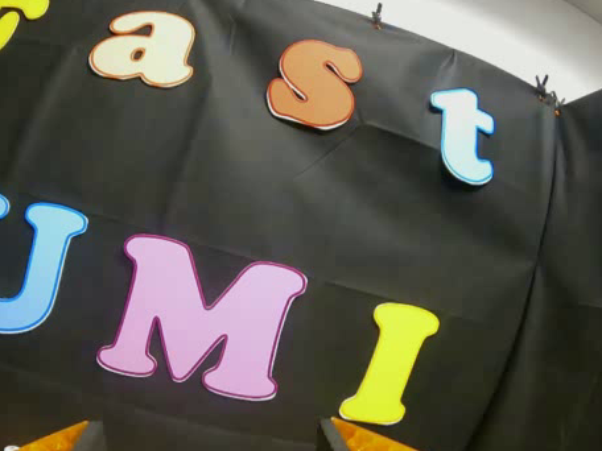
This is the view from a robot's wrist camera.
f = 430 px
Quick one: depth of the point at <262, 62>? A rough figure will do.
Answer:
90 centimeters
Quick one: depth of the point at <269, 38>? A rough figure will do.
Answer:
92 centimeters
Quick one: depth of the point at <122, 40>? A rough figure will do.
Answer:
85 centimeters
Quick one: depth of the point at <473, 33>? A rough figure will do.
Answer:
118 centimeters
Quick one: depth of the point at <339, 354>? A rough figure will do.
Answer:
82 centimeters
Quick one: depth of the point at <23, 123>? A rough figure will do.
Answer:
75 centimeters
Give me the range from the camera to the point at <108, 413>. A rough figure will do.
Answer:
68 centimeters
Distance, the point at <108, 413> to the point at <23, 123>? A rough figure will do.
Answer:
71 centimeters
